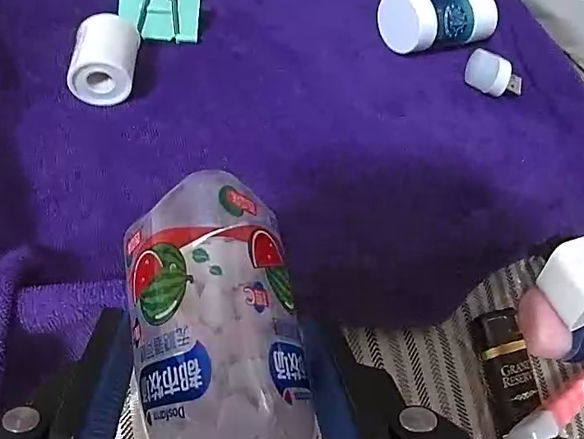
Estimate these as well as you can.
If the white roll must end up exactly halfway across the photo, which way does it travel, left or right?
Right.
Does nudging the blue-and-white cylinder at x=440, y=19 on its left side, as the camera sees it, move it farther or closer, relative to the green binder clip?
Farther.
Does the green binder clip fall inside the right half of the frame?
No.
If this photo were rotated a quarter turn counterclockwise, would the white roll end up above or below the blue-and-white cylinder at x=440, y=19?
Below.
